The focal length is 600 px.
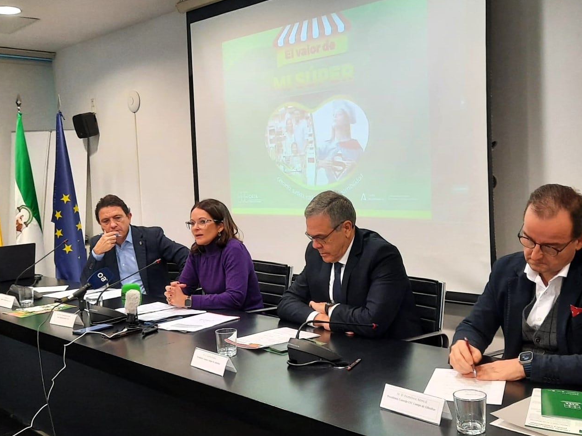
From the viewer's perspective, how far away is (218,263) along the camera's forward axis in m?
2.86

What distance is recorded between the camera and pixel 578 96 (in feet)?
8.96

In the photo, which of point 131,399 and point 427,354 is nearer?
point 427,354

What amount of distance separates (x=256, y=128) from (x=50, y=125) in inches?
123

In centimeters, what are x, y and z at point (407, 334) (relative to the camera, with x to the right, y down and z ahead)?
(44, 44, 227)

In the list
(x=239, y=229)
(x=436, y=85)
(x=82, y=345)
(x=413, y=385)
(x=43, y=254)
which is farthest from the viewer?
(x=43, y=254)

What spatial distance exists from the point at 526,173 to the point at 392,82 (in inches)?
33.9

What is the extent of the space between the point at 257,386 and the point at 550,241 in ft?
2.80

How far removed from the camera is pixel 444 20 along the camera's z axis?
3025 millimetres

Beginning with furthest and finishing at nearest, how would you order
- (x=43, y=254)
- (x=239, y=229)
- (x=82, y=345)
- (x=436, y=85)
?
(x=43, y=254) → (x=239, y=229) → (x=436, y=85) → (x=82, y=345)

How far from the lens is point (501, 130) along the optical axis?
299 cm

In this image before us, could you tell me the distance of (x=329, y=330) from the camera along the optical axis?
6.95 ft

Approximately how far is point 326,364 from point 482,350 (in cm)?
47

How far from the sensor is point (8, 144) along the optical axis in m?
5.84

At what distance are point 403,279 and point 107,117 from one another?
13.2 feet

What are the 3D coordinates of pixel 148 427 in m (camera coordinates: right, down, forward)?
(-0.51, 0.75, 2.15)

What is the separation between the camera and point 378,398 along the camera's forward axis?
1444 millimetres

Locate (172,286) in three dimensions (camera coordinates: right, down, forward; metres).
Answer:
(-0.52, 0.30, 2.64)

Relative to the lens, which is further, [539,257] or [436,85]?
[436,85]

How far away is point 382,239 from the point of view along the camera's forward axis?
230cm

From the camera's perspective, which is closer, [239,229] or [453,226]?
[453,226]

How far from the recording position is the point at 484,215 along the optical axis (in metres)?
2.96

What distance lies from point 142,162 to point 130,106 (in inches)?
19.8
